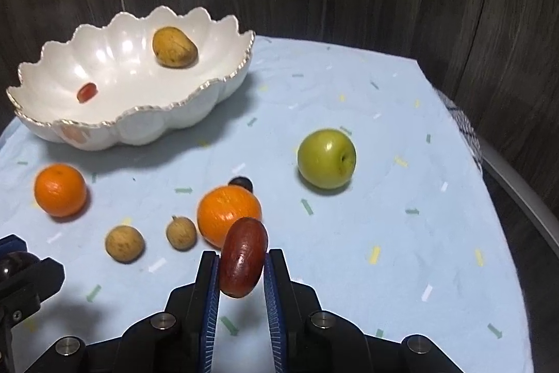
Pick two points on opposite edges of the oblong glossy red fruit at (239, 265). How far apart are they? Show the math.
True size ≈ 3.2 cm
Endpoints: (231, 297), (253, 218)
Size in pixels = √((253 - 231)² + (297 - 218)²) = 82 px
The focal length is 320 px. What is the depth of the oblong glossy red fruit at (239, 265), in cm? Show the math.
Depth = focal length · true size / size in pixels = 320 · 3.2 / 82 = 12.5 cm
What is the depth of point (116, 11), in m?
0.50
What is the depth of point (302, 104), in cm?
34.5
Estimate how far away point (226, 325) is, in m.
0.18
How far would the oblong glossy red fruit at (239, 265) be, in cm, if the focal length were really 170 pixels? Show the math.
Depth = focal length · true size / size in pixels = 170 · 3.2 / 82 = 6.6 cm
